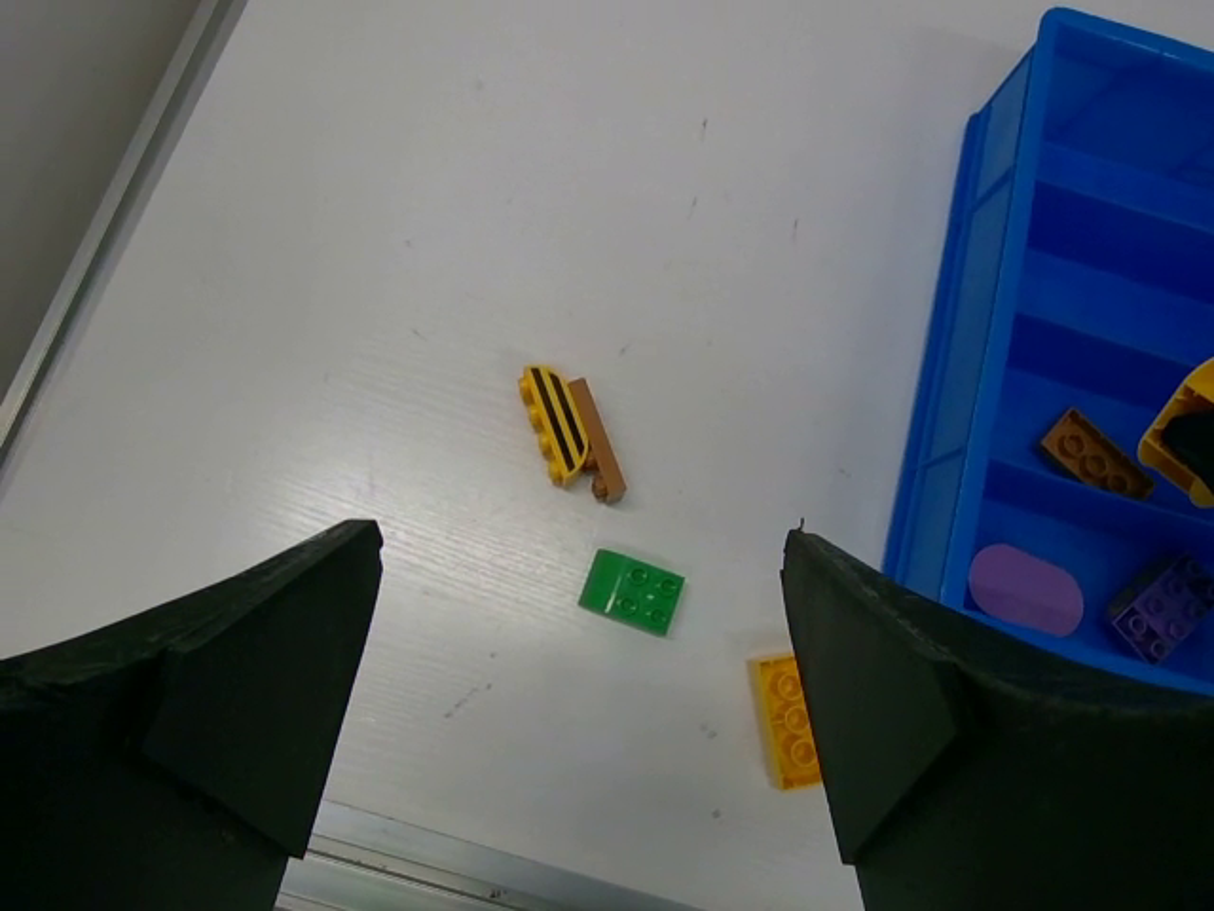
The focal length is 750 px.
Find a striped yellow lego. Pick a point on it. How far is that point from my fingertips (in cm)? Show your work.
Where the fingertips would meet: at (576, 545), depth ≈ 14.9 cm
Striped yellow lego: at (554, 416), depth ≈ 38.4 cm
Ahead = object depth − fingertip depth = 38.4 − 14.9 = 23.5 cm
Right of the fingertips ≈ -2.1 cm
Down from the fingertips ≈ -4.0 cm
Total distance = √(ahead² + right² + down²) = √(23.5² + (-2.1)² + (-4.0)²) = 23.9 cm
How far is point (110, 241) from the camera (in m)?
0.426
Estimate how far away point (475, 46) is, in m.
0.466
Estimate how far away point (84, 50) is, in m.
0.431
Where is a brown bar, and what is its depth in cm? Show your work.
Pixel: (609, 484)
Edge pixels: (573, 380), (613, 501)
Apparent size = √((613 − 573)² + (501 − 380)²) = 127 px
Physical size ≈ 6.6 cm
Distance from the camera = focal length × physical size ÷ apparent size = 750 × 6.6 ÷ 127 = 39.0 cm
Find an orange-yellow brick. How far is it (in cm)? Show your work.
Pixel: (786, 731)
Edge pixels: (770, 657), (798, 787)
Apparent size = √((798 − 770)² + (787 − 657)²) = 133 px
Physical size ≈ 6.3 cm
Distance from the camera = focal length × physical size ÷ apparent size = 750 × 6.3 ÷ 133 = 35.5 cm
